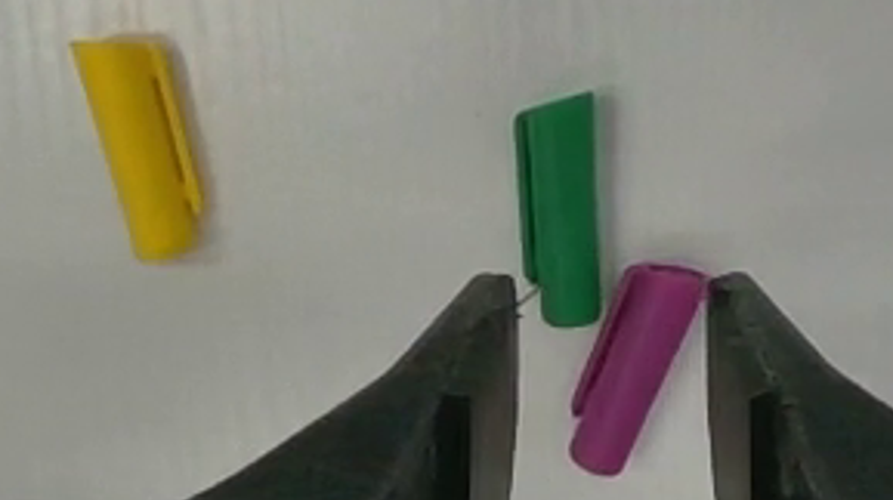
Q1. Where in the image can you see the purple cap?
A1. (631, 365)

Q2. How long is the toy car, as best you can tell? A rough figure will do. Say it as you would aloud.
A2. No toy car in this image

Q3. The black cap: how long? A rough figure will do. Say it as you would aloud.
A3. Not in this picture

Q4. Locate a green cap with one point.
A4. (560, 208)

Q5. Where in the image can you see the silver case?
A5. Not visible

